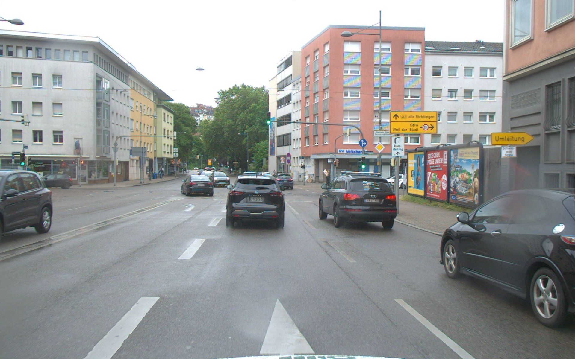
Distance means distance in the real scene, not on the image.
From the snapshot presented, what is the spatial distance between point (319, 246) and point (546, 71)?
404 inches

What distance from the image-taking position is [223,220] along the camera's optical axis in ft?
56.9

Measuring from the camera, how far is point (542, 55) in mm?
15969

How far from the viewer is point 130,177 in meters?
71.3

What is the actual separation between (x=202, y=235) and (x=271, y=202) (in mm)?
2368

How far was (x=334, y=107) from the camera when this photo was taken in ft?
199

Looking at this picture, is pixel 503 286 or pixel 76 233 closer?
pixel 503 286

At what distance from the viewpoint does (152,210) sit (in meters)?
20.9

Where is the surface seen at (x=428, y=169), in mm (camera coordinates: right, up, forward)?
(7954, 412, 28315)

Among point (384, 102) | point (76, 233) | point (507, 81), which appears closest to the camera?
point (76, 233)

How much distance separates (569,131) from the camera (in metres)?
14.6

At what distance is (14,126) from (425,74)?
159 feet

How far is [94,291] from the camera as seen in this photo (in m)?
6.59

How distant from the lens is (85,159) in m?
54.5

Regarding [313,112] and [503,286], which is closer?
[503,286]

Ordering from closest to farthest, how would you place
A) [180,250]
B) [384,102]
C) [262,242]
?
[180,250] < [262,242] < [384,102]

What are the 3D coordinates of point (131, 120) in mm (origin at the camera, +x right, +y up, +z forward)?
(-23550, 7779, 70577)

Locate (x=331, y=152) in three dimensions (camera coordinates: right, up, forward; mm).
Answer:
(4909, 2952, 60904)

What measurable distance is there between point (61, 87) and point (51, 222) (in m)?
46.3

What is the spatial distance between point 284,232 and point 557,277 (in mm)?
9513

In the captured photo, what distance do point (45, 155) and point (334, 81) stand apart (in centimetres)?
3452

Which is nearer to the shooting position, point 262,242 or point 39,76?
point 262,242

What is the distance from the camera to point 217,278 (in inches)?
294
